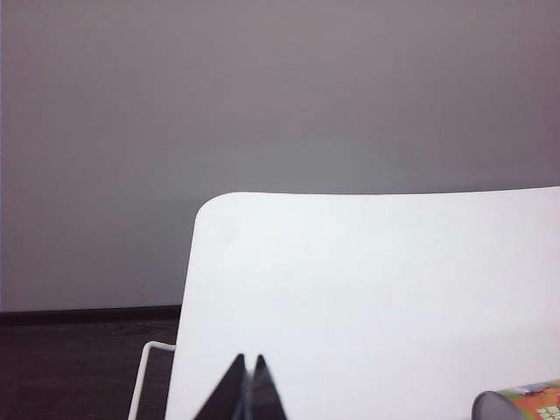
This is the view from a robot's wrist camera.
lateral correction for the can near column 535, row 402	right
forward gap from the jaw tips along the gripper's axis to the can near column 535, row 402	8.9 cm
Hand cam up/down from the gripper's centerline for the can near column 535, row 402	down
